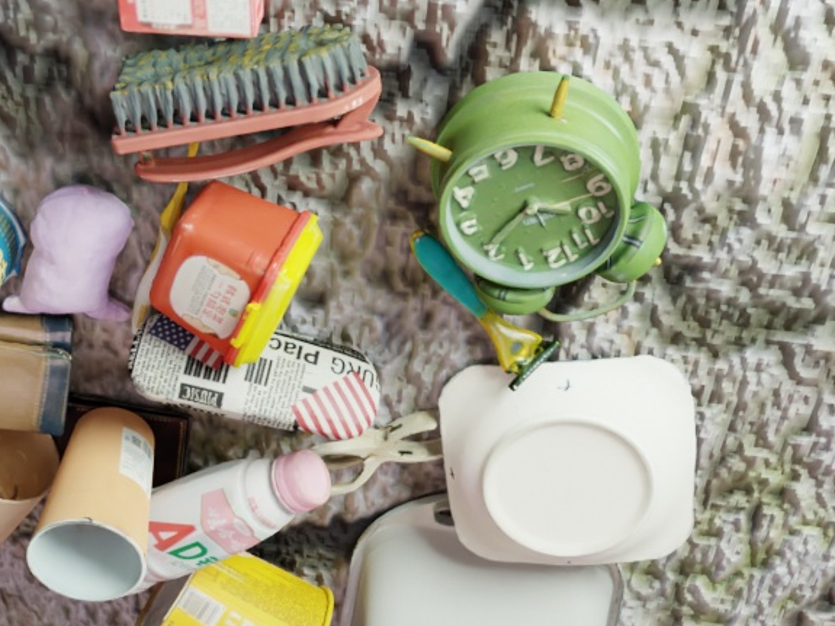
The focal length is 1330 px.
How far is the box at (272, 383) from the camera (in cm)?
85.7
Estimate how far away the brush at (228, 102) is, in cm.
72.6
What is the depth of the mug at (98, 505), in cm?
90.8
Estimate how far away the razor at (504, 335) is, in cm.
81.7
